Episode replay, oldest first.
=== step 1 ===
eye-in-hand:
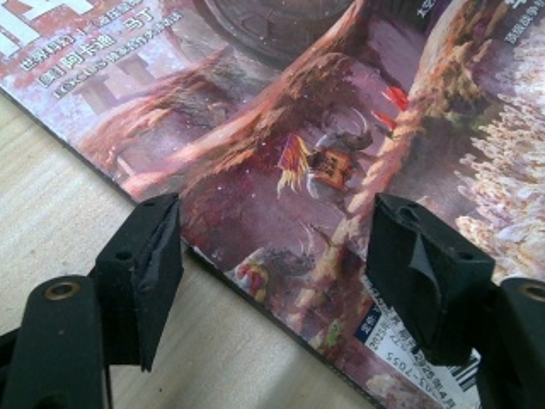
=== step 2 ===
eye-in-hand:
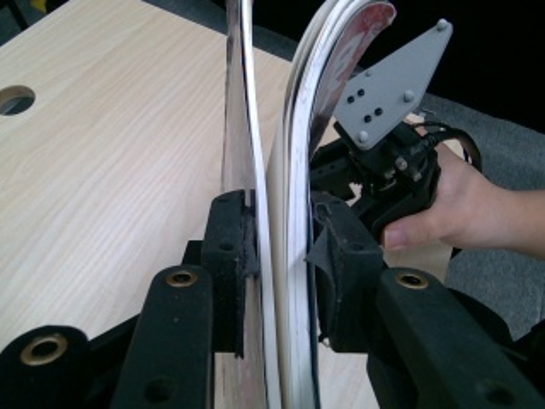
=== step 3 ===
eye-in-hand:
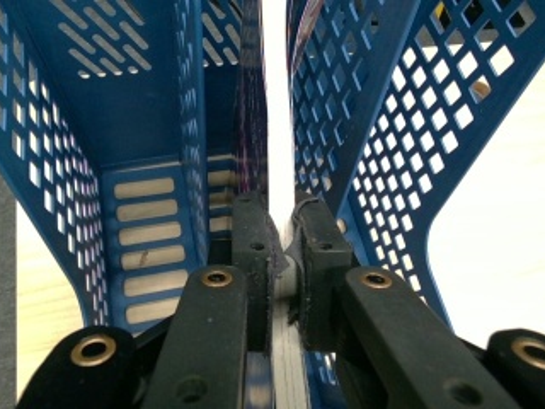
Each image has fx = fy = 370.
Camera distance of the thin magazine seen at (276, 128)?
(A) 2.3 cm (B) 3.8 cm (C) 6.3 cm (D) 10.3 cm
(D) 10.3 cm
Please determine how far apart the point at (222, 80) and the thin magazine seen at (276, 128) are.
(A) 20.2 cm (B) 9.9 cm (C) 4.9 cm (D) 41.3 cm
(A) 20.2 cm
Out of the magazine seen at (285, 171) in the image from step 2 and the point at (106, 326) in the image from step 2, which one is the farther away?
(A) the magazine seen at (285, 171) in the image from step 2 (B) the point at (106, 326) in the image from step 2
(B) the point at (106, 326) in the image from step 2
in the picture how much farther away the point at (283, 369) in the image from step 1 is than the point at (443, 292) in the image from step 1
2.9 cm
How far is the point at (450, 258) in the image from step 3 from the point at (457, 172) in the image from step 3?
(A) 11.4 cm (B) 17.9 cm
(B) 17.9 cm
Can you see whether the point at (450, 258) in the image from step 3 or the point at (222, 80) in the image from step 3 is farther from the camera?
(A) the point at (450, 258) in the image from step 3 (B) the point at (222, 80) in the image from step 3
(A) the point at (450, 258) in the image from step 3
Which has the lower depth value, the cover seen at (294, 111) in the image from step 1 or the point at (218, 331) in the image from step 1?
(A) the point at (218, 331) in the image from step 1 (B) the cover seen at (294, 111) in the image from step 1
(A) the point at (218, 331) in the image from step 1
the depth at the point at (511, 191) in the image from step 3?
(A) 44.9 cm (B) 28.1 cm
(A) 44.9 cm
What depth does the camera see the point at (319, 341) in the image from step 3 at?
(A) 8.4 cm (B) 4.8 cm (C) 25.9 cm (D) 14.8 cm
(A) 8.4 cm
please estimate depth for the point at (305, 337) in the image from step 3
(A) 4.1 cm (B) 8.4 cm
(B) 8.4 cm
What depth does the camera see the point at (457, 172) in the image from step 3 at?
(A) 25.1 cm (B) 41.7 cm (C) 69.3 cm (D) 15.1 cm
(A) 25.1 cm
